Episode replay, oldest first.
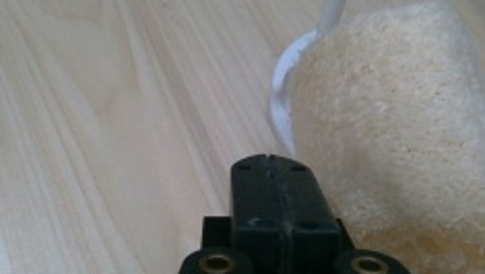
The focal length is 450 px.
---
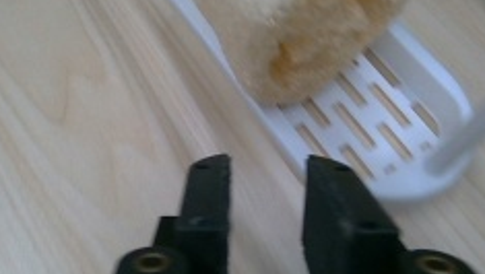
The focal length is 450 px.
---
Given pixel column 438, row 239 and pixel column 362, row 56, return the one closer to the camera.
Pixel column 438, row 239.
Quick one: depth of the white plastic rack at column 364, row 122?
17.6 cm.
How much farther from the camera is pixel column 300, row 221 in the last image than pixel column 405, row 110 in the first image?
3.6 cm.
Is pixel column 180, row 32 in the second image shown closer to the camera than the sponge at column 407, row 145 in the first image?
No.
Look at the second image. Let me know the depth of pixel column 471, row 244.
16.0 cm.
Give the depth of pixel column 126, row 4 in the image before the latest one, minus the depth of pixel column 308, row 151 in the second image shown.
5.4 cm.
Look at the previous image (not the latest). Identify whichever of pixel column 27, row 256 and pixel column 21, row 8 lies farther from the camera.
Pixel column 21, row 8.
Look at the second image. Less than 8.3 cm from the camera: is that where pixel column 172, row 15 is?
No.
